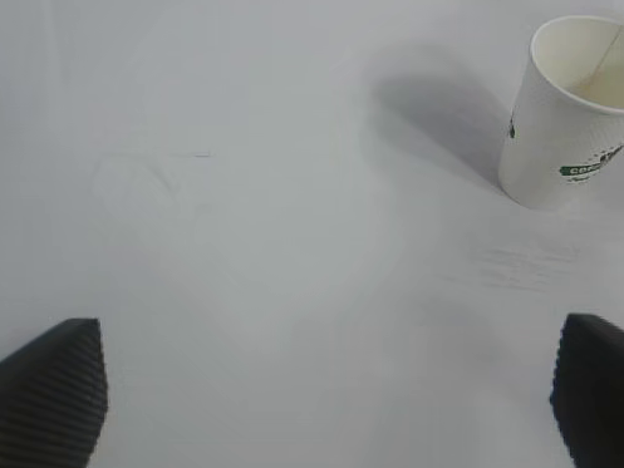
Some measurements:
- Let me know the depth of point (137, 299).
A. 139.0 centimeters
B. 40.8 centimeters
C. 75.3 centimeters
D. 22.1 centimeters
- B
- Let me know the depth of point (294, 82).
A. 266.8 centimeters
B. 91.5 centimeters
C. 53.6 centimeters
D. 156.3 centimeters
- C
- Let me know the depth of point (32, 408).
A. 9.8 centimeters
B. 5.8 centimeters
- A
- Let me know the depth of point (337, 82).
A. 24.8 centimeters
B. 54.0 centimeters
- B
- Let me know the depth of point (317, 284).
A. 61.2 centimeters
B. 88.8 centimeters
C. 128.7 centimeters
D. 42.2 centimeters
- D
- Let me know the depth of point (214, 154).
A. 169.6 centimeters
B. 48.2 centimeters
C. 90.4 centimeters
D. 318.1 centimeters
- B
